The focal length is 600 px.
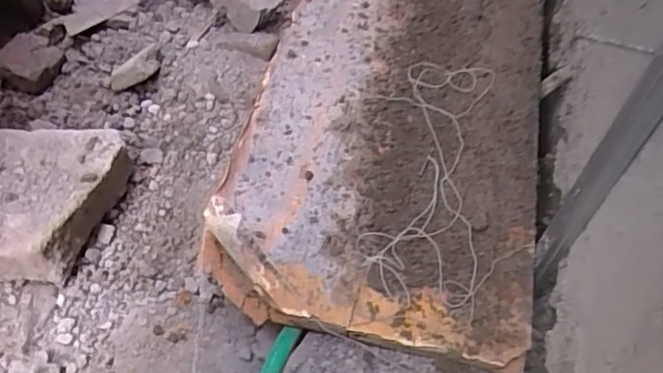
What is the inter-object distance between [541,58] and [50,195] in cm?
69.7

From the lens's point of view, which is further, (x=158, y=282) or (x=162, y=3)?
(x=162, y=3)

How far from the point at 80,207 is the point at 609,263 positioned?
59.9 centimetres

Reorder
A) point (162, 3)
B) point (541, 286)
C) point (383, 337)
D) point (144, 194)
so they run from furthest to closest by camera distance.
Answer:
point (162, 3) > point (144, 194) > point (541, 286) > point (383, 337)

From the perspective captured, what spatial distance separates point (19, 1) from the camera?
0.978m

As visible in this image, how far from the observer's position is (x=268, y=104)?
2.668ft

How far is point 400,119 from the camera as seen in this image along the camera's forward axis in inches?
31.39

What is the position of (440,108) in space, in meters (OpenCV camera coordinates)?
(0.148, -0.105, 0.803)

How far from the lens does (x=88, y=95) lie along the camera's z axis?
929 millimetres

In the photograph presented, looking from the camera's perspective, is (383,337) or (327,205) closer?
(383,337)

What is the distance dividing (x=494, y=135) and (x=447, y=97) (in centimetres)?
8.6

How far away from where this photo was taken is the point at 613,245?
1.727ft

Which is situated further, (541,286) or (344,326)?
(541,286)

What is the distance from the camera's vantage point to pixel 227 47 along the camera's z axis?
99.2 centimetres

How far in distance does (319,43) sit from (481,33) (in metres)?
0.238

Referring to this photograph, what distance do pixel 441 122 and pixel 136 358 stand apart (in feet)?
1.579

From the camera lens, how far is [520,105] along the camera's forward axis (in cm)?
80.1

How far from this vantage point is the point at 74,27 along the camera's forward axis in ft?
3.231

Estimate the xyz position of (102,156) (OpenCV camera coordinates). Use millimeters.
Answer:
(-297, -39, 772)

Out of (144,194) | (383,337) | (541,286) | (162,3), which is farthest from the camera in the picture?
(162,3)

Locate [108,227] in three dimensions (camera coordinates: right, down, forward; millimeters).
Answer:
(-299, 54, 798)

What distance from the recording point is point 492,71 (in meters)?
0.828

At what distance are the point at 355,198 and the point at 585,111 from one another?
285 millimetres
